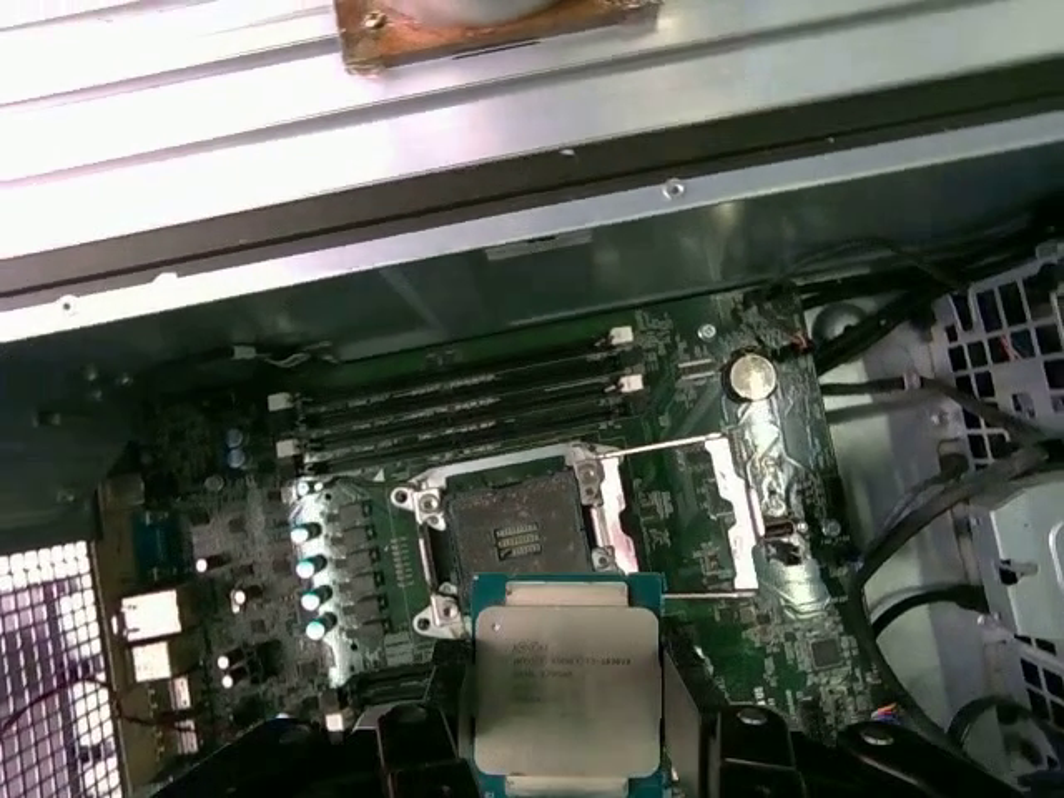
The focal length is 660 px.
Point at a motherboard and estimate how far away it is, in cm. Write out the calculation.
Location: (330, 499)
Edge pixels: (142, 570), (841, 509)
Apparent size = √((841 - 142)² + (570 - 509)²) = 702 px
True size ≈ 30.3 cm
Depth = focal length × true size / apparent size = 660 × 30.3 / 702 = 28.5 cm
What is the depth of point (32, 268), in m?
0.15
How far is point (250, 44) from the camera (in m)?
0.32
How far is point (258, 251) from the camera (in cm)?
14.6
